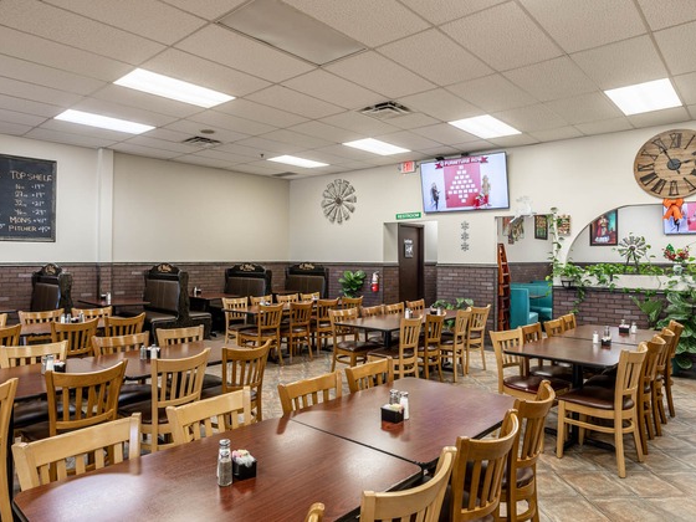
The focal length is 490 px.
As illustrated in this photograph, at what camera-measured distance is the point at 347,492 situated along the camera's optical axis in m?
1.69

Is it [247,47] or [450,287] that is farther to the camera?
[450,287]

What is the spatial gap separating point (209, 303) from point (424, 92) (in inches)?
222

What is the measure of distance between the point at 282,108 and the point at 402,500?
5.30 metres

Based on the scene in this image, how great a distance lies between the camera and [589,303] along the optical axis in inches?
294

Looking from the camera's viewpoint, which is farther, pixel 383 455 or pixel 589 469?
pixel 589 469

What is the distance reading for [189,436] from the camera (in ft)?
7.26

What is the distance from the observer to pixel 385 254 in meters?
9.92

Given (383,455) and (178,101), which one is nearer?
(383,455)

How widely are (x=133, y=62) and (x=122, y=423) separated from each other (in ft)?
12.0

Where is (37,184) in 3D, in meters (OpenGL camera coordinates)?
(-4.87, 1.20, -7.37)

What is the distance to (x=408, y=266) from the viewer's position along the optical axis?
10710 mm

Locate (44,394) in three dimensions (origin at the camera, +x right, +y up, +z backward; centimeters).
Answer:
(-180, -79, -279)

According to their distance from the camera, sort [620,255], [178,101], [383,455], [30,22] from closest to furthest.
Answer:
1. [383,455]
2. [30,22]
3. [178,101]
4. [620,255]

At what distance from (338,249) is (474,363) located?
13.8 ft

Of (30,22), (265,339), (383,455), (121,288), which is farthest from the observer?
(121,288)

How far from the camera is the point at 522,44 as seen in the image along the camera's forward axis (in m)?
4.27

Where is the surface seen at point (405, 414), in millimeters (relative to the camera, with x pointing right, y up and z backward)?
(282, -762, -2461)

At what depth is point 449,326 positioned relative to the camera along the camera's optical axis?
7.78 metres

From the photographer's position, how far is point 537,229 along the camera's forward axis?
1025 centimetres

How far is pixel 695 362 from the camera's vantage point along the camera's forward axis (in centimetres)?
679

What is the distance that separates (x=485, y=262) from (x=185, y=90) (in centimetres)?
559

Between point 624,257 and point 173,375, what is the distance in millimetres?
9400
